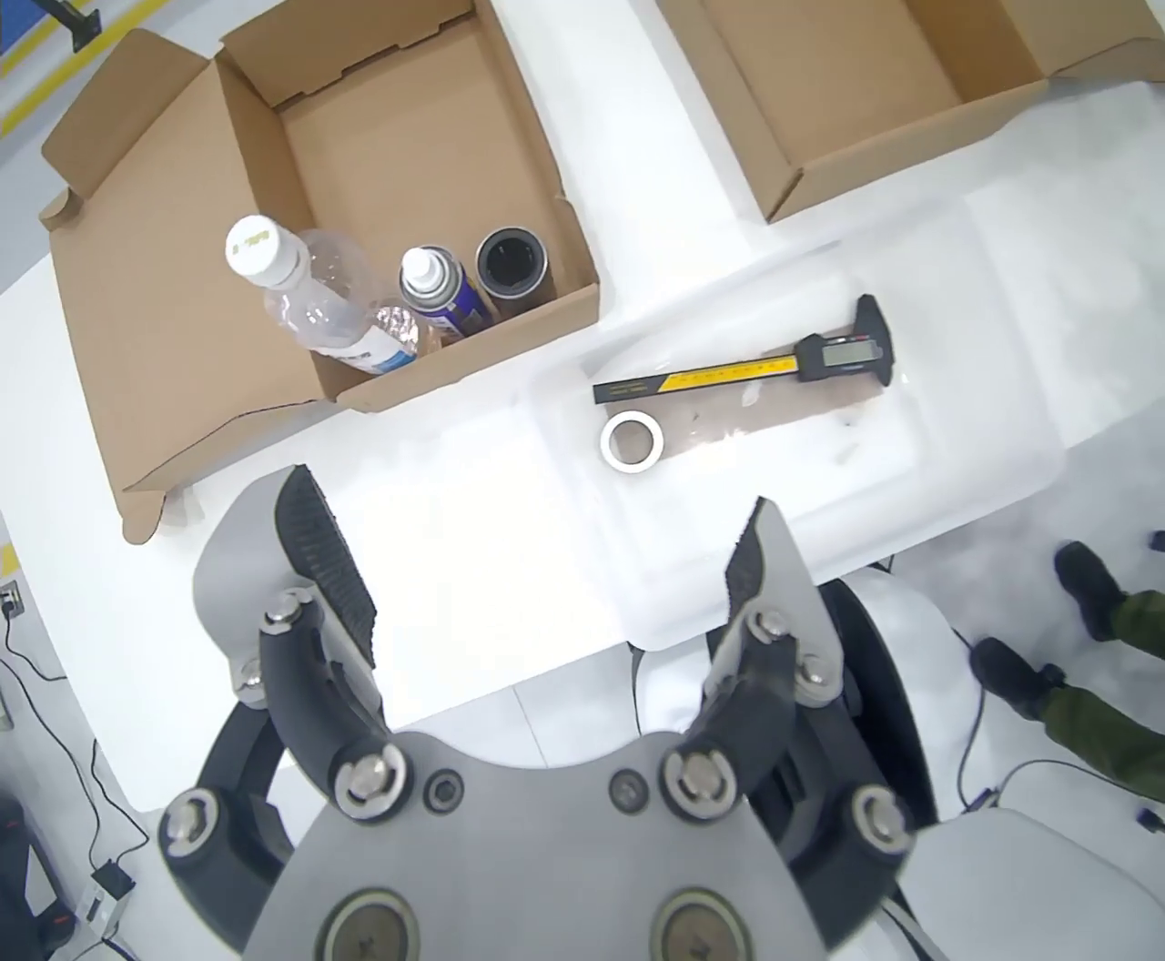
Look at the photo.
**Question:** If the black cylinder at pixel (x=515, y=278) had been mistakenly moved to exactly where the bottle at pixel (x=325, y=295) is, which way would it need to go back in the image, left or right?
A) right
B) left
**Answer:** A) right

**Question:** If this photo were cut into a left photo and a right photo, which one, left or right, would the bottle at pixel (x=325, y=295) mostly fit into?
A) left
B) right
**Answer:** A) left

